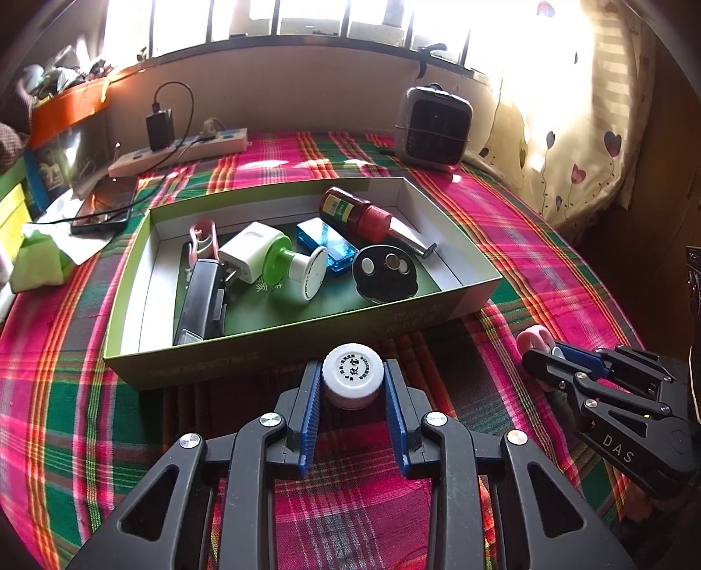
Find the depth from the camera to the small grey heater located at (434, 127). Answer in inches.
about 13.2 in
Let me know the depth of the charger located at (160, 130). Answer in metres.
about 0.291 m
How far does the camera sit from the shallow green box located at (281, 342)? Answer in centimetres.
about 12.2 cm
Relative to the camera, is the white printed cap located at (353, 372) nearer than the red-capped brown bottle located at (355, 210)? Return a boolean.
true
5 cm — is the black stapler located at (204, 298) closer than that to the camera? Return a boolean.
false
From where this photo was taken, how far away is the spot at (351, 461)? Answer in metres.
about 0.113 m
